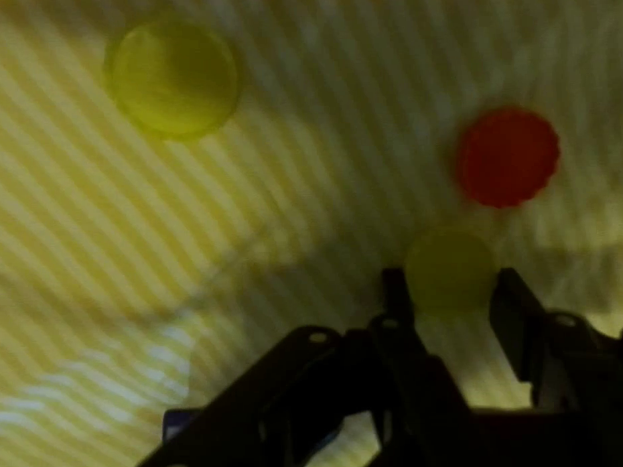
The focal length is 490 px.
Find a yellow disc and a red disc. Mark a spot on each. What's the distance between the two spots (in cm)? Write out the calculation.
Yellow disc: pixel (169, 63), depth ~ 12.7 cm
Red disc: pixel (508, 151), depth ~ 14.6 cm
Gap in the image plane ~ 9.5 cm
Depth gap = 14.6 - 12.7 = 1.9 cm
Distance = sqrt(gap in the image plane**2 + depth gap**2) = sqrt(9.5**2 + 1.9**2) = 9.7 cm
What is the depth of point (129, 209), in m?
0.14
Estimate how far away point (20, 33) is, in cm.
12.1
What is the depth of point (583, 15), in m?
0.14
